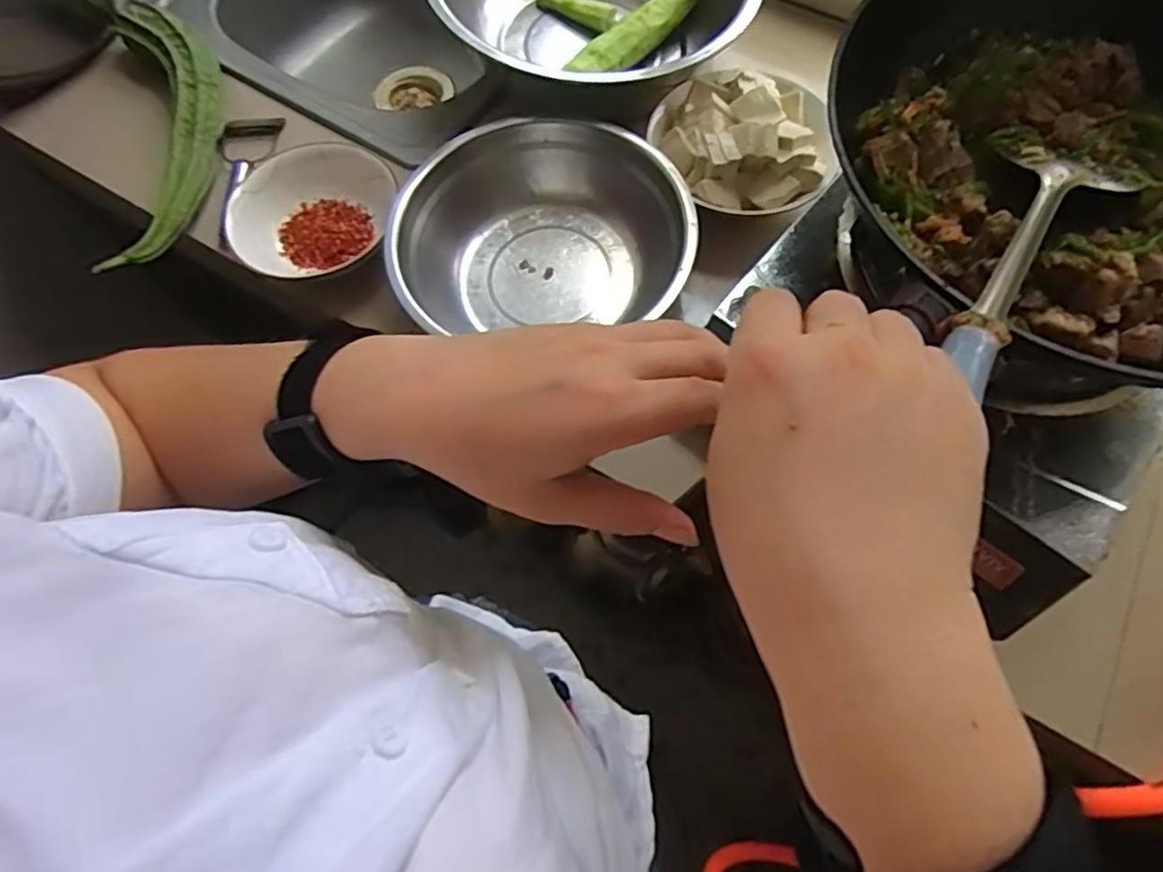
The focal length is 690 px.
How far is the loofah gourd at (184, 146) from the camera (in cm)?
66.2
